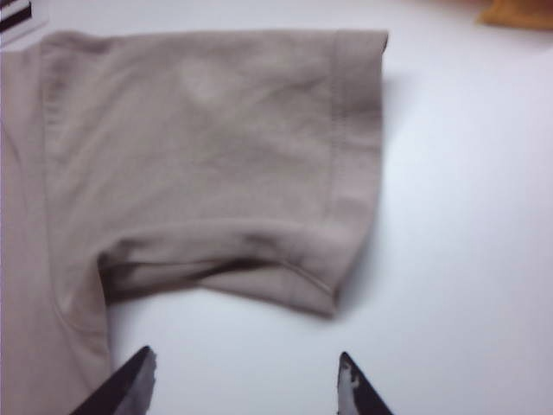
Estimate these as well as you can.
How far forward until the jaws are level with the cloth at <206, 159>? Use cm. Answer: 14.9 centimeters
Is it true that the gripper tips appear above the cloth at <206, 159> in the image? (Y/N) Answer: N
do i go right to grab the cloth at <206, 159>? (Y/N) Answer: N
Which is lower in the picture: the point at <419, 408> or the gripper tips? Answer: the point at <419, 408>
